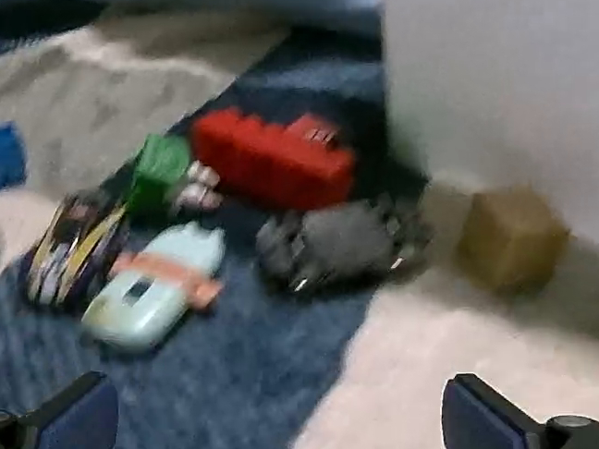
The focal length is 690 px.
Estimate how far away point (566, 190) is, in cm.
27.2
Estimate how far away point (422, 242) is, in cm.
25.7
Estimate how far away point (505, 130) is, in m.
0.280
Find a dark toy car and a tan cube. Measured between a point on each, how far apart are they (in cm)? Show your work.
Dark toy car: at (356, 241), depth ≈ 25.4 cm
Tan cube: at (515, 241), depth ≈ 23.8 cm
Difference in the image plane ≈ 5.6 cm
Depth difference = 25.4 - 23.8 = 1.6 cm
Distance = sqrt(difference in the image plane^2 + depth difference^2) = sqrt(5.6^2 + 1.6^2) = 5.8 cm
